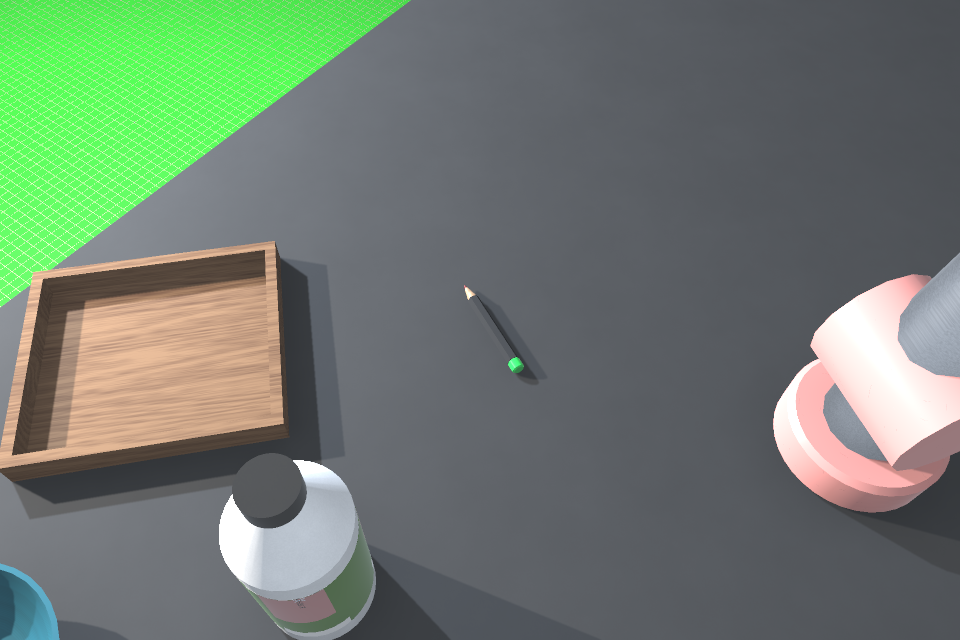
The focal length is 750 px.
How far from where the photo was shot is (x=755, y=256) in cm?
60.9

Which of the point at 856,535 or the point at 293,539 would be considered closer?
the point at 293,539

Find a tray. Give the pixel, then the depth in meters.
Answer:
(148,361), 0.539 meters

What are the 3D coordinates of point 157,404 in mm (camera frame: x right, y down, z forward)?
(-222, 58, 519)

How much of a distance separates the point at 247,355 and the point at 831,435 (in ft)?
1.309

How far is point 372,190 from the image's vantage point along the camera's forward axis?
64.3cm

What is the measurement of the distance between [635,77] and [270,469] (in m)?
0.561

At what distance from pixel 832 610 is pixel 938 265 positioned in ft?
1.020

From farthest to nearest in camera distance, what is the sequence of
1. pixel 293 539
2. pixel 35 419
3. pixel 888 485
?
1. pixel 35 419
2. pixel 888 485
3. pixel 293 539

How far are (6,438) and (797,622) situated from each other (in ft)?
1.655

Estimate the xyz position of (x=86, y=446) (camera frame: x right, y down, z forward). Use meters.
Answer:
(-0.252, 0.081, 0.482)

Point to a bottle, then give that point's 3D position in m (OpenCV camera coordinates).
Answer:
(298, 546), at (-0.082, 0.103, 0.342)

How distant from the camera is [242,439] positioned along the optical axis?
500 millimetres

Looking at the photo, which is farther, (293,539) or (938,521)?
(938,521)

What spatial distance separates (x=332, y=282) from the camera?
1.922 ft

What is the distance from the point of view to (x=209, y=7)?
227.2 centimetres

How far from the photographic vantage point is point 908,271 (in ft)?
1.976

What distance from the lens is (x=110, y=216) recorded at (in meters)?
1.784

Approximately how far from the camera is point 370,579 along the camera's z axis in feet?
1.414
